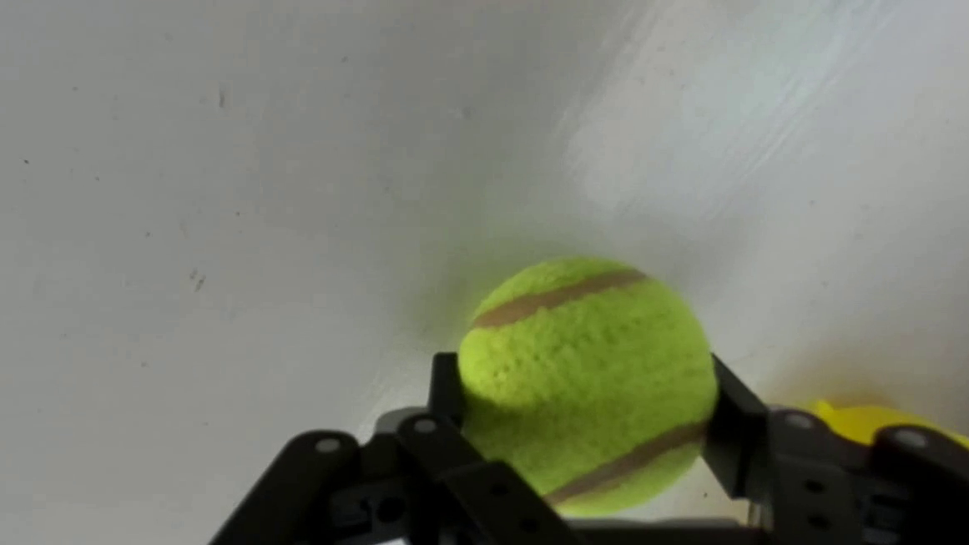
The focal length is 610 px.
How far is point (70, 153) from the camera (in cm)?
16.3
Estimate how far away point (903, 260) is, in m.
0.18
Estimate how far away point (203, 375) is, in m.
0.19
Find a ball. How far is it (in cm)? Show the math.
Location: (585, 385)
Endpoints: (483, 300), (695, 462)
Apparent size = √((695 - 483)² + (462 - 300)²) = 267 px
Actual size ≈ 6.2 cm
Distance from the camera = focal length × actual size / apparent size = 610 × 6.2 / 267 = 14.2 cm
